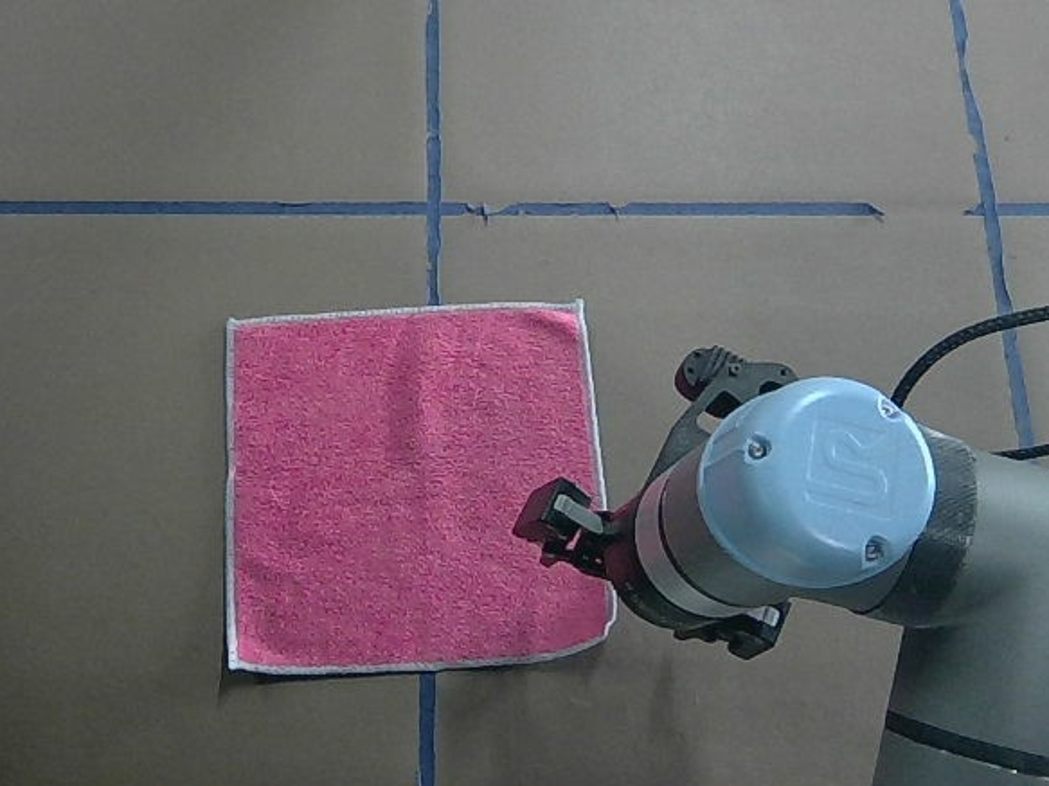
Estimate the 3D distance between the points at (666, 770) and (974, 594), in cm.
33.3
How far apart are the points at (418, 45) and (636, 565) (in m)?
0.492
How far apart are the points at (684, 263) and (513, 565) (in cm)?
25.0
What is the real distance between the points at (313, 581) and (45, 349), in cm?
24.7
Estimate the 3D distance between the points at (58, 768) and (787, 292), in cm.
56.8
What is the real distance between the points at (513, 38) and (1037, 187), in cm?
39.5
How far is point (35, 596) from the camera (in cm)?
79.8
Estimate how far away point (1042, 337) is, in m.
0.861
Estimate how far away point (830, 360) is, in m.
0.859
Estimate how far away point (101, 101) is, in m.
0.928
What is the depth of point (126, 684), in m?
0.783
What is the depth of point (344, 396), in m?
0.845
